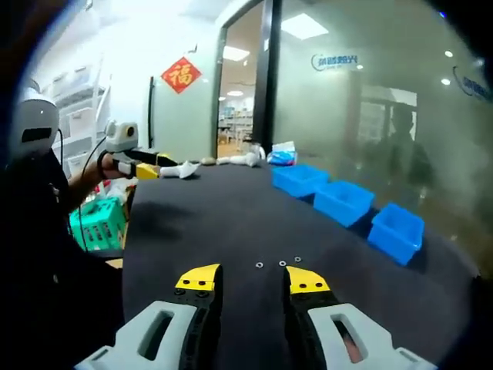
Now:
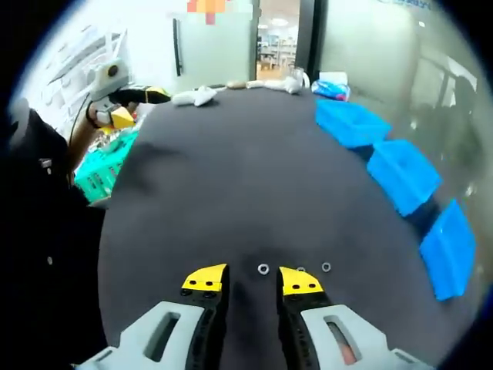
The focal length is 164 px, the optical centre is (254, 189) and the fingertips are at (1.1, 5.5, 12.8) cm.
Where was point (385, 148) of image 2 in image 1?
[325, 189]
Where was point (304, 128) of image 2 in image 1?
[265, 190]
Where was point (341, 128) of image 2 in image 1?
[291, 185]
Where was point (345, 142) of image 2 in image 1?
[295, 194]
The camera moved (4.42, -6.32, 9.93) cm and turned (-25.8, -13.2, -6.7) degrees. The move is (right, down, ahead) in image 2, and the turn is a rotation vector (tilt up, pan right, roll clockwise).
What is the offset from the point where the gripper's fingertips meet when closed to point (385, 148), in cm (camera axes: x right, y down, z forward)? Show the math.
Same point in image 1: (325, 189)
Lens distortion: too large to triangulate
Depth ≈ 20.5 cm
Right of the camera ≈ 22.3 cm
Down from the camera ≈ -7.1 cm
Offset = (right, down, depth) - fingertips = (22.3, -7.1, 20.5) - (1.1, 5.5, 12.8) = (21.2, -12.6, 7.7) cm
Would the fingertips close on that exact spot? no
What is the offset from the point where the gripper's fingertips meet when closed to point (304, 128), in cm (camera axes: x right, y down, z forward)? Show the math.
Same point in image 1: (265, 190)
Lens distortion: too large to triangulate
Depth ≈ 30.3 cm
Right of the camera ≈ 10.1 cm
Down from the camera ≈ -12.4 cm
Offset = (right, down, depth) - fingertips = (10.1, -12.4, 30.3) - (1.1, 5.5, 12.8) = (9.0, -17.9, 17.5) cm
Would the fingertips close on that exact spot? no
